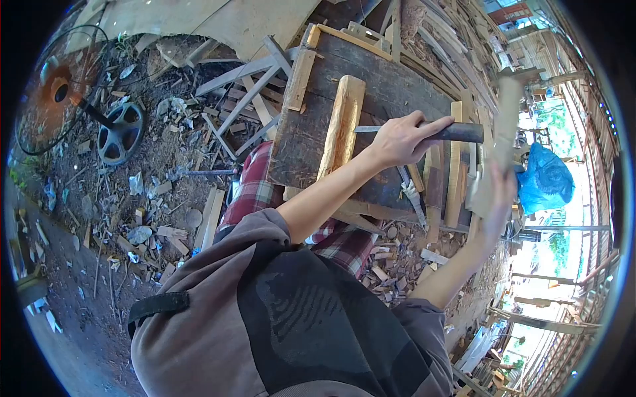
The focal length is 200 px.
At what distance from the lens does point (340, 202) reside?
0.35 metres

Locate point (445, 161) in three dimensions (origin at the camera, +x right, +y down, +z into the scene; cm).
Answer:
(38.6, -12.4, 50.8)

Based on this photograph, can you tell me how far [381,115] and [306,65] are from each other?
0.21 meters

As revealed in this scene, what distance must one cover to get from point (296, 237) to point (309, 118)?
23.3 cm

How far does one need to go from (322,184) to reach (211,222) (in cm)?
80.7

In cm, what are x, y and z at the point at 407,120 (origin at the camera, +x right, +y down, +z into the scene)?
(14.5, -13.1, 27.9)

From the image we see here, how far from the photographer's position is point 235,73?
2.314ft

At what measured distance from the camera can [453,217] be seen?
1.673ft

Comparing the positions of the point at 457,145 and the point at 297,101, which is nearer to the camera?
the point at 297,101

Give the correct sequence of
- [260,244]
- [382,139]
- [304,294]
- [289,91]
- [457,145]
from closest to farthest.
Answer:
[304,294] < [260,244] < [382,139] < [289,91] < [457,145]

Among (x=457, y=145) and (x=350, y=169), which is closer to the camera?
(x=350, y=169)

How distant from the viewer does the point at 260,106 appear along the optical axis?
0.93 m

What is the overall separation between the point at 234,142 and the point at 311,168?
2.566 ft

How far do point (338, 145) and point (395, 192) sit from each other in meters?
0.18

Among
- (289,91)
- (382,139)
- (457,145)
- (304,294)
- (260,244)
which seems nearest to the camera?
(304,294)

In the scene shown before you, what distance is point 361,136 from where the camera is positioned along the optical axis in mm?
421

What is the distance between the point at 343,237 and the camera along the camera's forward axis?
634 mm

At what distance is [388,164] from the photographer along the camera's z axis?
1.060 feet

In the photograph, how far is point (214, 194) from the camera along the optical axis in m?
0.96

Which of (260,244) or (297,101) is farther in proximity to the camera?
(297,101)

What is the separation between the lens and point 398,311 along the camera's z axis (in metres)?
0.34

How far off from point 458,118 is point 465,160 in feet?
0.46

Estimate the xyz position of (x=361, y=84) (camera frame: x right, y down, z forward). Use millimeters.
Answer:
(98, -256, 378)
